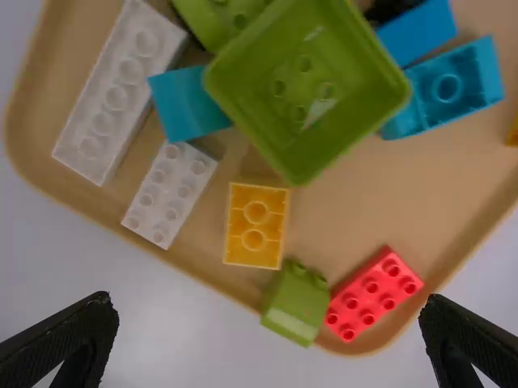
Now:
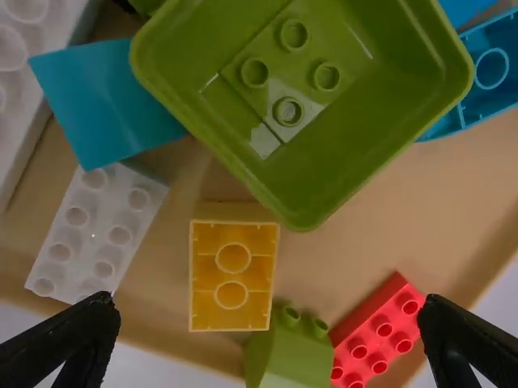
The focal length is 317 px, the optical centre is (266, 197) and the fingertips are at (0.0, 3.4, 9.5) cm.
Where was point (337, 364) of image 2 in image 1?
[332, 311]
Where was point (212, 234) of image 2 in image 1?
[244, 194]
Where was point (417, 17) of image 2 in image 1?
[375, 56]
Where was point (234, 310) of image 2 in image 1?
[255, 252]
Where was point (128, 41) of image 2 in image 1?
[204, 70]
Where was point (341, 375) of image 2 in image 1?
[335, 322]
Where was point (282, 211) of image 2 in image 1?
[288, 176]
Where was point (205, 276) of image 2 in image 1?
[237, 224]
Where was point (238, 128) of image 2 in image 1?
[265, 123]
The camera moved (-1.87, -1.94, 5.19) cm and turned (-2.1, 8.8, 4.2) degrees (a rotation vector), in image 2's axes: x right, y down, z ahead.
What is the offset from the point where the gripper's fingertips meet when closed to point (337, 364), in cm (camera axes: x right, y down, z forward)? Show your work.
In image 1: (332, 311)
Lens distortion: small
Corrected for the turn = (332, 311) rotated by (2.1, -8.8, -4.2) degrees = (289, 293)
Disparity in y = 293 - 364 = -71 px
Pixels from centre = 293 - 197 = 96 px
Depth = (focal length * move down - pixels from centre * move ahead) / disparity = (317 * (-1.94) - 96 * 5.19) / (-71) = (-614.98 - 498.24) / (-71) = -1113.22 / (-71) = 15.7 cm
Right of the camera = (x - centre x) * depth / focal length = (337 - 266) * 15.7 / 317 = 3.5 cm
Down from the camera = (y - centre y) * depth / focal length = (364 - 197) * 15.7 / 317 = 8.3 cm
From the fingertips = (right, down, depth) - fingertips = (3.5, 8.3, 15.7) - (0.0, 3.4, 9.5) = (3.5, 4.9, 6.2) cm
Between the fingers? no
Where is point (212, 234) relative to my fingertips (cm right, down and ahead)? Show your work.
In image 1: (244, 194)
Lens distortion: small
Corrected for the turn = (244, 194) rotated by (2.1, -8.8, -4.2) degrees = (194, 186)
Disparity in y = 186 - 234 = -48 px
Pixels from centre = 186 - 197 = -11 px
Depth = (focal length * move down - pixels from centre * move ahead) / disparity = (317 * (-1.94) - (-11) * 5.19) / (-48) = (-614.98 - (-57.09)) / (-48) = -557.89 / (-48) = 11.6 cm
Right of the camera = (x - centre x) * depth / focal length = (212 - 266) * 11.6 / 317 = -2.0 cm
Down from the camera = (y - centre y) * depth / focal length = (234 - 197) * 11.6 / 317 = 1.4 cm
From the fingertips = (right, down, depth) - fingertips = (-2.0, 1.4, 11.6) - (0.0, 3.4, 9.5) = (-2.0, -2.0, 2.1) cm
Between the fingers? no
